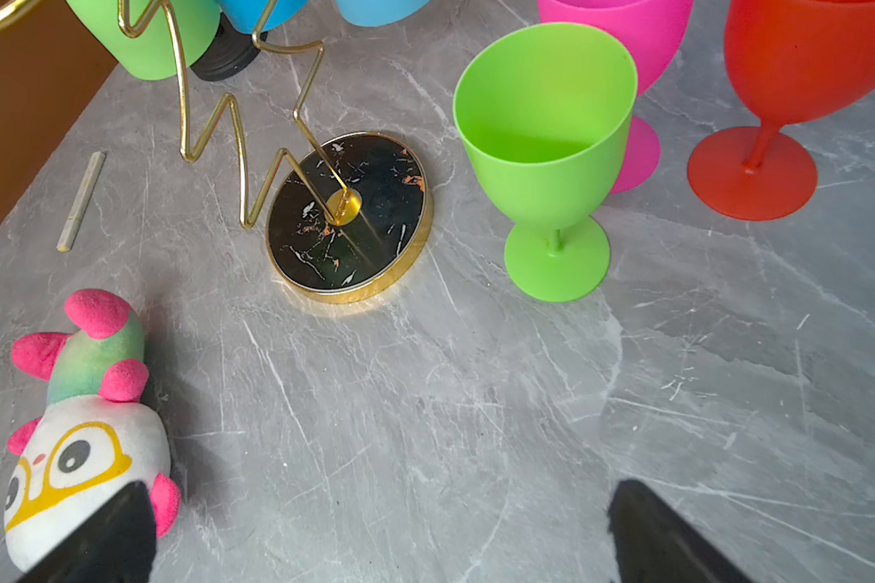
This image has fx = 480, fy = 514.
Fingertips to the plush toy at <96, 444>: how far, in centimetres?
32.9
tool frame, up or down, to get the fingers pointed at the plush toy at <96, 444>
down
